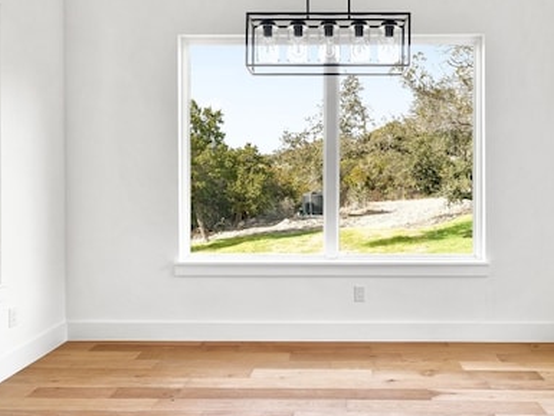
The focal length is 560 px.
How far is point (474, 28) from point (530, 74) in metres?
0.50

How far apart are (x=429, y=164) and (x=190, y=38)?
193 cm

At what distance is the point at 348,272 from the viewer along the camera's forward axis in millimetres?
3937

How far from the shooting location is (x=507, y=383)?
10.2 ft

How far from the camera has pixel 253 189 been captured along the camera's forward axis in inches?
162

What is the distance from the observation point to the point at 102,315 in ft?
13.6

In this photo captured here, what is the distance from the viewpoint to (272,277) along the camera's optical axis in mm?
4010

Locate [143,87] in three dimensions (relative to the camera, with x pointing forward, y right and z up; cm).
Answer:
(401, -92, 85)

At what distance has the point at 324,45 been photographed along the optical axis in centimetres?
263

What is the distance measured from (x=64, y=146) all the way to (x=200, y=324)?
1.56 meters

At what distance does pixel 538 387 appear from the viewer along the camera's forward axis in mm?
3043

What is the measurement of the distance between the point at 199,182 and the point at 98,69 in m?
1.04

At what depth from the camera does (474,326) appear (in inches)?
152

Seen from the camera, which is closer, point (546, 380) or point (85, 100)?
point (546, 380)

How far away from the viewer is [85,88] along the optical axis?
4.04 meters

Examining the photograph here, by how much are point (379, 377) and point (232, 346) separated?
3.68 ft

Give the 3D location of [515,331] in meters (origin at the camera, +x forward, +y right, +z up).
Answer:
(3.82, 1.66, -0.86)

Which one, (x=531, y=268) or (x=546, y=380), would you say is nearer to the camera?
(x=546, y=380)

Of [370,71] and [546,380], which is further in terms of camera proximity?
[370,71]

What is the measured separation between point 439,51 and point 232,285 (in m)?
2.23

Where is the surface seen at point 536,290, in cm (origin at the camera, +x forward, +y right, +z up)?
(380, 180, -57)
